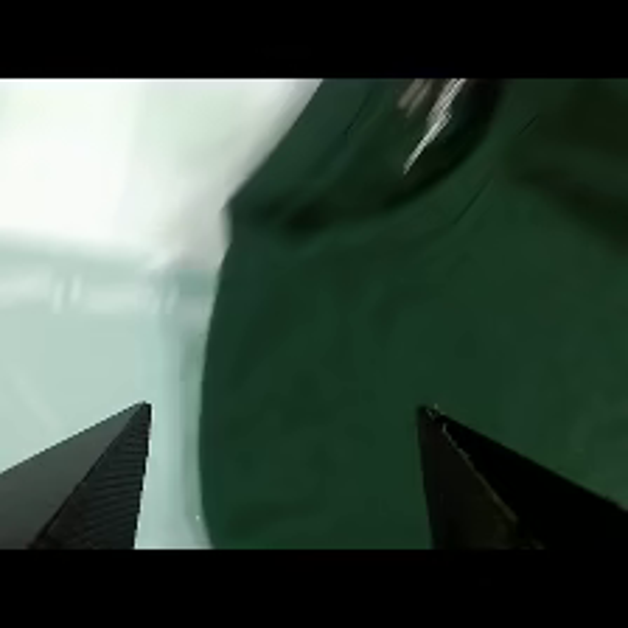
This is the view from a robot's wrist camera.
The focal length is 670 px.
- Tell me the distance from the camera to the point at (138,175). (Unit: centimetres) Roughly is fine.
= 23
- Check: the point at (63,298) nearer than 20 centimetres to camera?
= no
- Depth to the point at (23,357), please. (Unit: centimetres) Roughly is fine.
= 24
